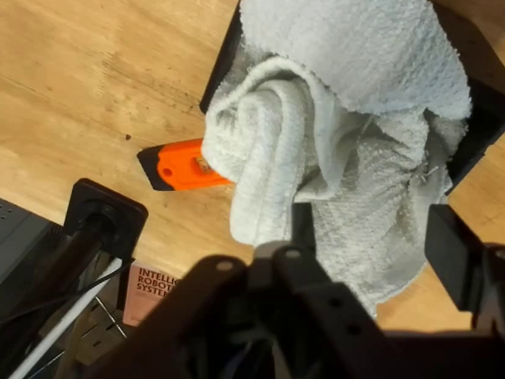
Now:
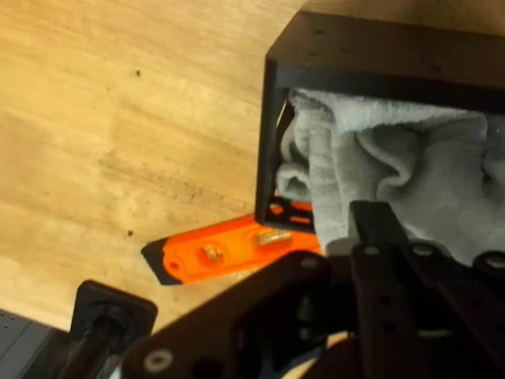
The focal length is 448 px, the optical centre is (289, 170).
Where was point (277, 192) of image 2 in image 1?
moved
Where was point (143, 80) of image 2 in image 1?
out of view
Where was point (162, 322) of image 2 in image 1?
[151, 226]
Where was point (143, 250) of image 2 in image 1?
[138, 155]
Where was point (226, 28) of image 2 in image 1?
out of view
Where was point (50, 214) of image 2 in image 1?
[52, 110]
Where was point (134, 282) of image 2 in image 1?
[127, 184]
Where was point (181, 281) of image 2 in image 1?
[172, 187]
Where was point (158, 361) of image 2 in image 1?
on the gripper
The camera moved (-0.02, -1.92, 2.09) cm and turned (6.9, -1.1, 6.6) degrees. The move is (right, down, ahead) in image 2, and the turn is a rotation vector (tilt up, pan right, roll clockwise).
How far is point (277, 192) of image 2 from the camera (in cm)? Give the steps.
Match in image 1: it moved, so can't triangulate
Depth ~ 21.6 cm
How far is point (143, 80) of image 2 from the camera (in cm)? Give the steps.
Match in image 1: out of view, so can't triangulate
Depth ~ 32.2 cm
